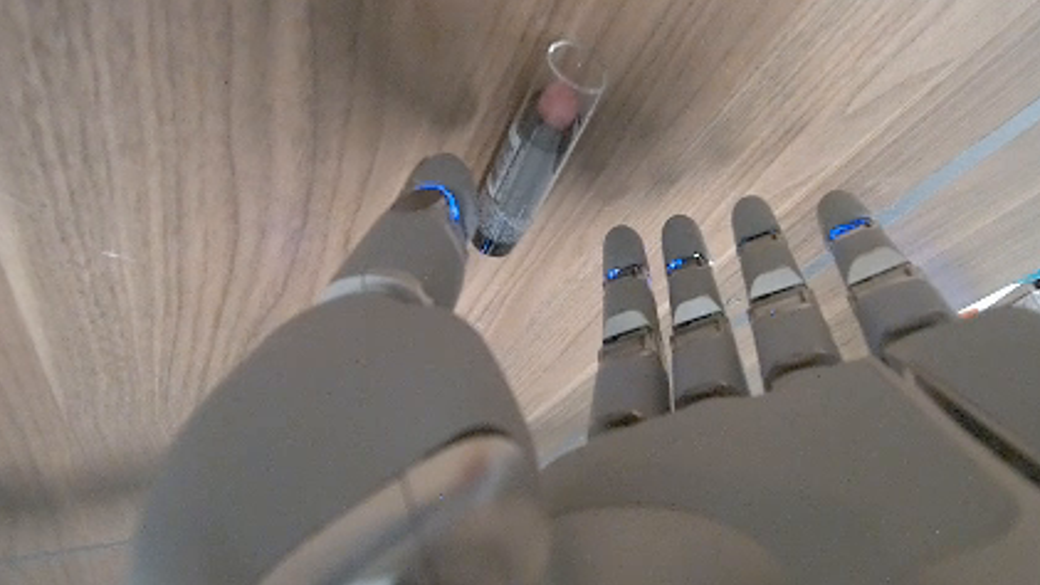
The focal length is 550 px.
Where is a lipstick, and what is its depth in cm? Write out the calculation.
Pixel: (532, 149)
Endpoints: (484, 254), (584, 54)
Apparent size = sqrt((584 - 484)^2 + (254 - 54)^2) = 224 px
Physical size: about 7.2 cm
Depth = focal length * physical size / apparent size = 550 * 7.2 / 224 = 17.7 cm
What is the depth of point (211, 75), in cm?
13.6
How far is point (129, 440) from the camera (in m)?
0.299
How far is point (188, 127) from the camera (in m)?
0.146
